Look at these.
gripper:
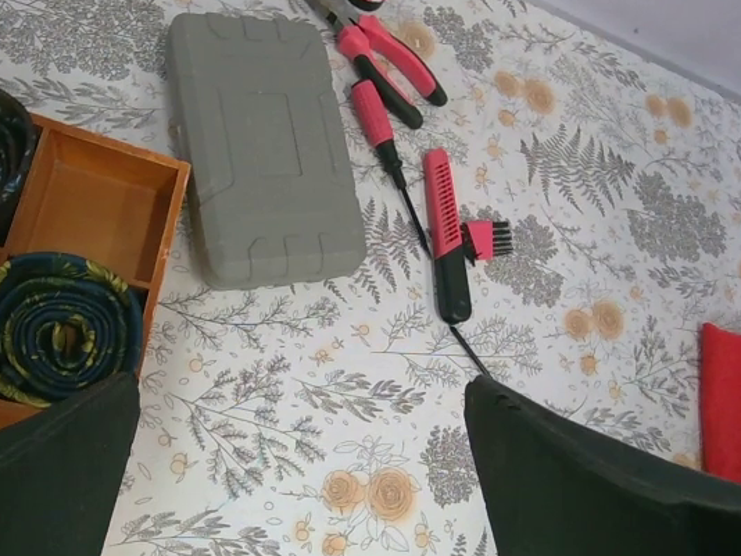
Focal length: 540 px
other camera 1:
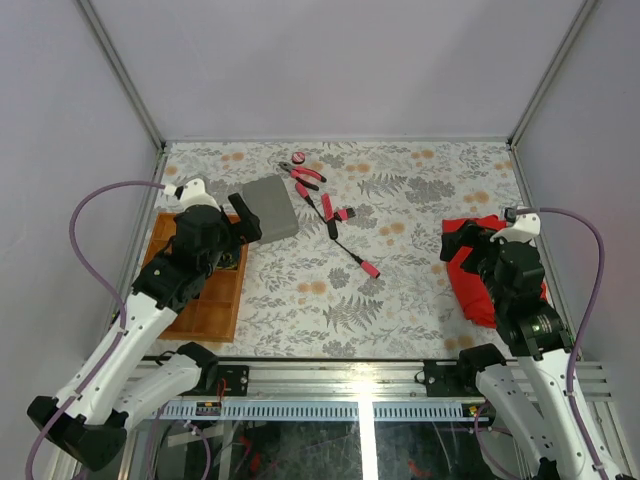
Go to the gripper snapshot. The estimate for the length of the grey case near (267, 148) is 7.9 inches.
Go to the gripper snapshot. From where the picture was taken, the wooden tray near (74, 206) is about 14.5 inches away.
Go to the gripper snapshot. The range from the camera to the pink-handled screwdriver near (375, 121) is 17.8 inches.
